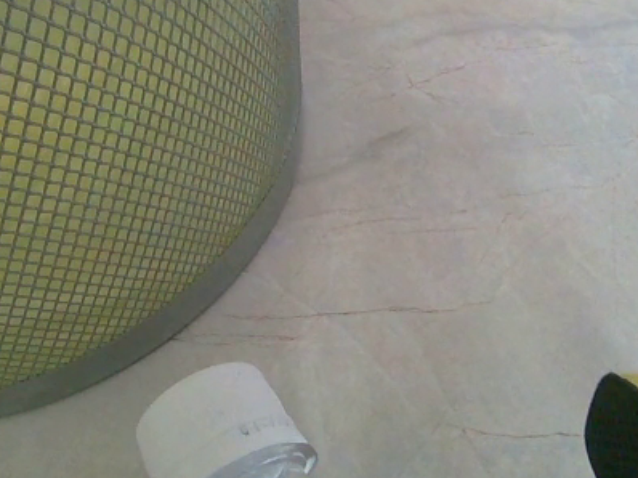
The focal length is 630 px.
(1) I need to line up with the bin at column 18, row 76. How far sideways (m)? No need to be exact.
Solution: From here, 0.04 m to the left.
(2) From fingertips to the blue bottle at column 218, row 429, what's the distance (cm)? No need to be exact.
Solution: The fingertips are 3 cm from the blue bottle at column 218, row 429.
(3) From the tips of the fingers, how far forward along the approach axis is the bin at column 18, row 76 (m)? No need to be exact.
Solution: 0.03 m forward.
